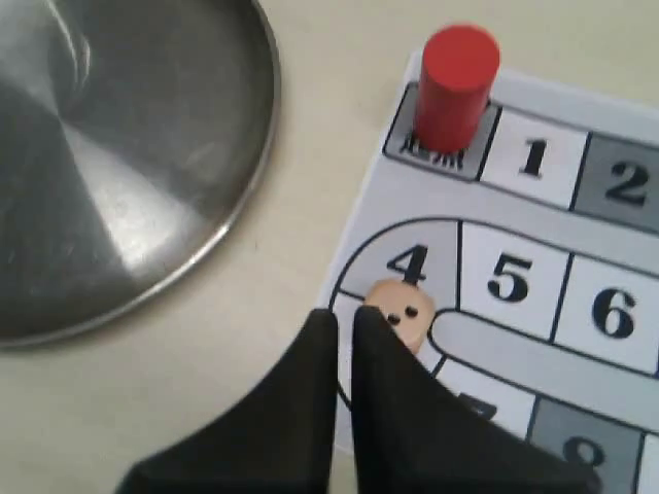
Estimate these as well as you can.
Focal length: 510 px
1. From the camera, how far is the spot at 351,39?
30 cm.
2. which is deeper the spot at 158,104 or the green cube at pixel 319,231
Green cube not found.
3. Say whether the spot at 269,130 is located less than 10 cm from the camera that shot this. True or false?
False.
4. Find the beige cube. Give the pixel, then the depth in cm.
403,312, 22 cm
